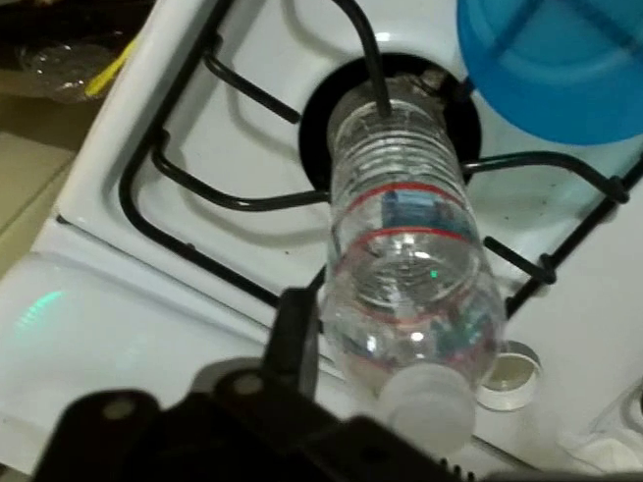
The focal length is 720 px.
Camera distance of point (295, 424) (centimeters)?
About 10.2 cm.
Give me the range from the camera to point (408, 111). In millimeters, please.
About 355 mm.
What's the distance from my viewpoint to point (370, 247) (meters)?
About 0.245 m.
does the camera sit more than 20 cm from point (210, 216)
Yes.
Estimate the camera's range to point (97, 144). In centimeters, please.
About 38.5 cm.
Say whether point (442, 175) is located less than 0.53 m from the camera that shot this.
Yes.
